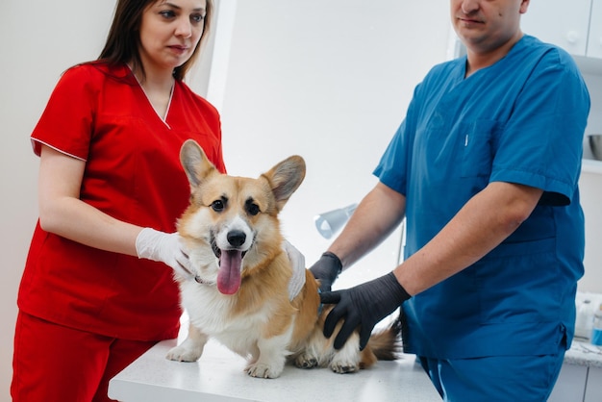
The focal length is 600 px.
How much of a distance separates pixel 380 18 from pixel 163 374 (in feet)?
7.89

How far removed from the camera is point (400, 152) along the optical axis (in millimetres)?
1809

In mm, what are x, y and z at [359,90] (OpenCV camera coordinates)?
(304, -576, 3150)

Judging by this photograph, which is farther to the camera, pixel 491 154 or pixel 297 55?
pixel 297 55

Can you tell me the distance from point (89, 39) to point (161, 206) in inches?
43.9

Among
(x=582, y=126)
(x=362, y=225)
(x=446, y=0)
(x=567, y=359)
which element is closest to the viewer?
(x=582, y=126)

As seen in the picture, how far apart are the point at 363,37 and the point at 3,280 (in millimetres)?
2046

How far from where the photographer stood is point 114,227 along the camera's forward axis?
4.66 feet

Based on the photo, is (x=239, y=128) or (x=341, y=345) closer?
(x=341, y=345)

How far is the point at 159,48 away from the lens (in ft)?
5.33

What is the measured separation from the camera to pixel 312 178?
3148mm

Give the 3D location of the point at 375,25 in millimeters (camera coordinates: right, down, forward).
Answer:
(389, -915, 3141)

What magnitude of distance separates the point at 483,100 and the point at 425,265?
18.1 inches

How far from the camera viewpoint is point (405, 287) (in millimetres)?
1468

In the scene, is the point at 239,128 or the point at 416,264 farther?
the point at 239,128

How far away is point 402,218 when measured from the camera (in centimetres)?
187

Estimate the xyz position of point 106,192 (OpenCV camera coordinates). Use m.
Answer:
(-0.50, -0.02, 1.55)

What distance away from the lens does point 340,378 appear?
138cm

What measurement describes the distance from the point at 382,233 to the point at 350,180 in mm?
1328

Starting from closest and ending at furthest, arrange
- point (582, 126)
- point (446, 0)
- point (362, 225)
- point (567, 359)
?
point (582, 126) < point (362, 225) < point (567, 359) < point (446, 0)

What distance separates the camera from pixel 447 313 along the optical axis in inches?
60.4

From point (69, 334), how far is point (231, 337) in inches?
17.9

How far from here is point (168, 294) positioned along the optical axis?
1.65 meters
